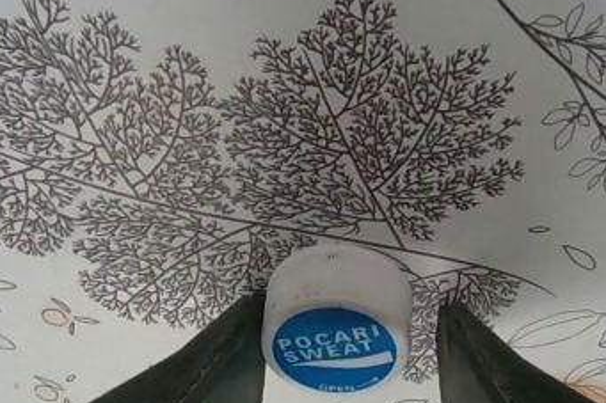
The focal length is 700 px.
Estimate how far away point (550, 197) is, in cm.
13.0
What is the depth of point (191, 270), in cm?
14.5
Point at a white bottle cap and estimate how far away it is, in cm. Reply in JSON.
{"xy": [338, 308], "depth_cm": 12.8}
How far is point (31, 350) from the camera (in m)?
0.16
